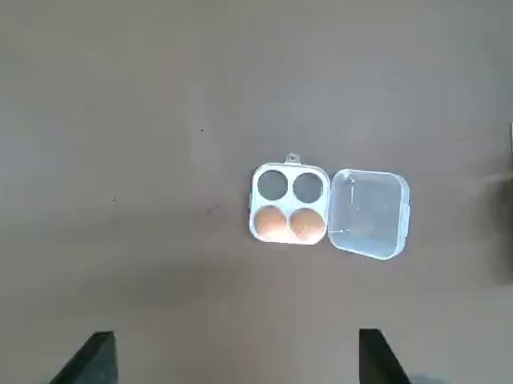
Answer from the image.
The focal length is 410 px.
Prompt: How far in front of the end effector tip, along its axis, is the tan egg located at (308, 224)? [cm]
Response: 36.9 centimeters.

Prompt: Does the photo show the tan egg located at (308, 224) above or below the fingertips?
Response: Above.

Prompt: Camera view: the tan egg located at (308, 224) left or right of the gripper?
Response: Right.

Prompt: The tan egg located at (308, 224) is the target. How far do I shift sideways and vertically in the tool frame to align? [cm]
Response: 6.4 centimeters right and 3.4 centimeters down.

